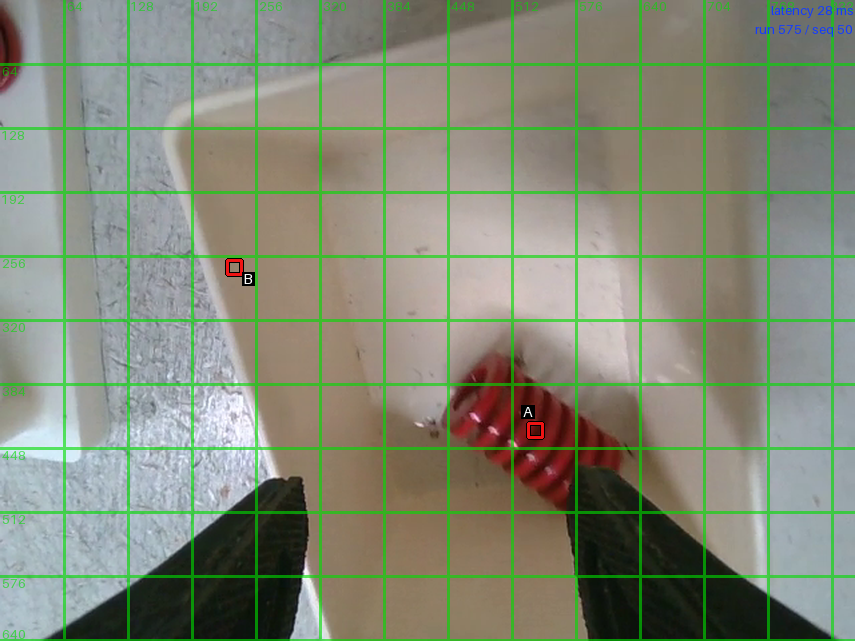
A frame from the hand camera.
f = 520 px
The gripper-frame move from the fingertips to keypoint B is 4.5 cm to the left, 2.9 cm up and 4.1 cm forward.
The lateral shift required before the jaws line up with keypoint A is 3.2 cm to the right.
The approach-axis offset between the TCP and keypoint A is 5.4 cm.
